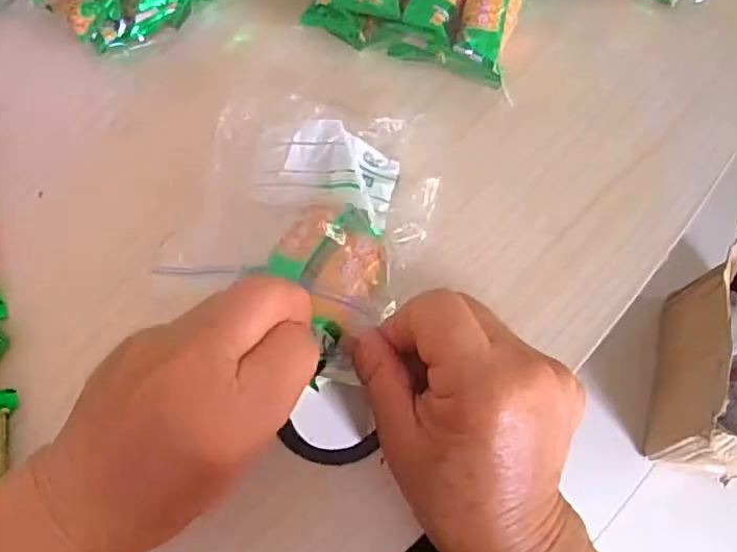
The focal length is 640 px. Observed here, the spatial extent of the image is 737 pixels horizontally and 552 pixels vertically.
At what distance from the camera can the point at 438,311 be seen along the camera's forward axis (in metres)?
0.23

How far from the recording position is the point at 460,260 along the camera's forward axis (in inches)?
12.12

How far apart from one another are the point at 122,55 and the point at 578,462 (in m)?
0.87

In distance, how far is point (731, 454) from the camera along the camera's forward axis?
2.325 feet

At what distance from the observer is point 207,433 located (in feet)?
0.64

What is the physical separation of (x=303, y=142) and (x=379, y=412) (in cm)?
13.0

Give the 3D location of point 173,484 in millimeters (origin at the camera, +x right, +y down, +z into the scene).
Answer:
(-63, 69, 196)

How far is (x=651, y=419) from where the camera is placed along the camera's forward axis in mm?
934

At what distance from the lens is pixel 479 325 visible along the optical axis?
23.2 centimetres

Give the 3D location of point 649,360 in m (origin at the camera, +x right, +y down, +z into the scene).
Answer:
(0.472, 0.110, 0.986)

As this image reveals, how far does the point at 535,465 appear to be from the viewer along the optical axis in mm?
229

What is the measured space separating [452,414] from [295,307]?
2.62 inches

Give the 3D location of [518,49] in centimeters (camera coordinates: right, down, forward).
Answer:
(9.3, -13.3, 35.0)

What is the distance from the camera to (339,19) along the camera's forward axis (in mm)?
335

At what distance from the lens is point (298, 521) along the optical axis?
0.27 m
